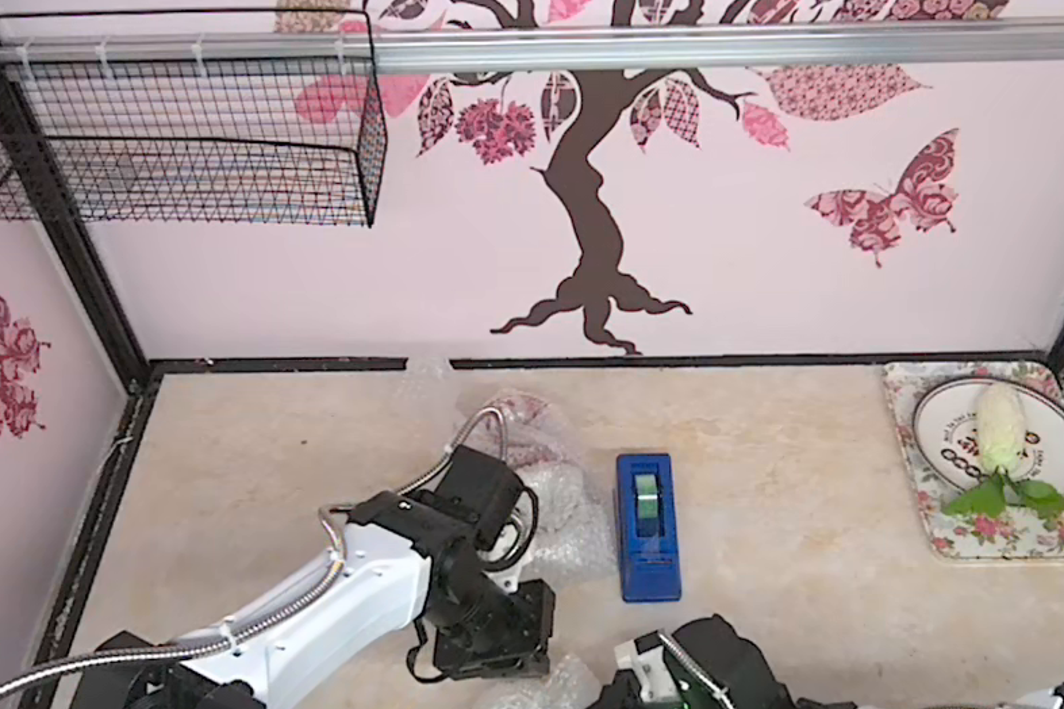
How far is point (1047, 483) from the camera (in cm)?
108.7
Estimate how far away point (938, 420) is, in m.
1.154
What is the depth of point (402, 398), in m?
1.070
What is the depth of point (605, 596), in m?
1.012
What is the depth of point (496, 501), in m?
0.749
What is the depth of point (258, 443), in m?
1.152
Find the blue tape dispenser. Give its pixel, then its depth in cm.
(650, 536), 100.1 cm
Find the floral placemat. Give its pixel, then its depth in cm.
(1006, 467), 108.7 cm
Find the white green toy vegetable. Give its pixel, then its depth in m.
(999, 409), 1.126 m
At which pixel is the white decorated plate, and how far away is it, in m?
(1056, 447), 1.131 m
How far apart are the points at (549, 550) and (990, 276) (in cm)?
67.8
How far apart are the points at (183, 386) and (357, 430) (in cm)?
25.4
